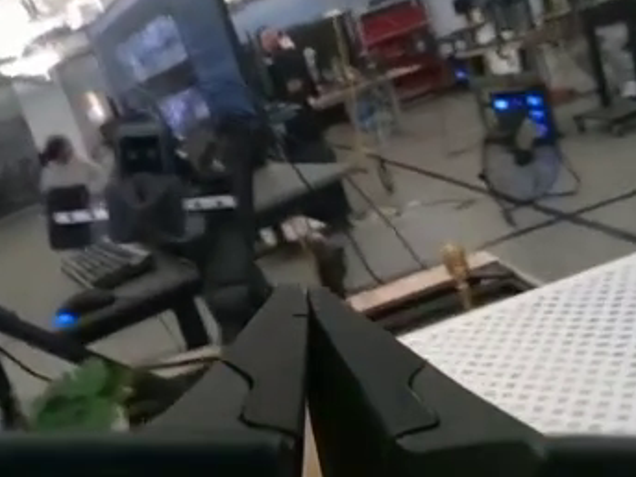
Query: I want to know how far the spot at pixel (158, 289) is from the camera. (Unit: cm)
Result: Estimated at 117.4 centimetres.
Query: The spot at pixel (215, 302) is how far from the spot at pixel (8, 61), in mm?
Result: I'd say 3833 millimetres.
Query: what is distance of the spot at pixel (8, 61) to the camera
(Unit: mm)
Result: That's 3844 millimetres.
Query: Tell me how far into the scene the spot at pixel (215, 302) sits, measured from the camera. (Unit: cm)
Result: It's roughly 82.1 centimetres from the lens.
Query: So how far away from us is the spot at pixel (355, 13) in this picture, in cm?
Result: Roughly 472.8 centimetres.
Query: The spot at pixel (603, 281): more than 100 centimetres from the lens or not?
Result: Nope
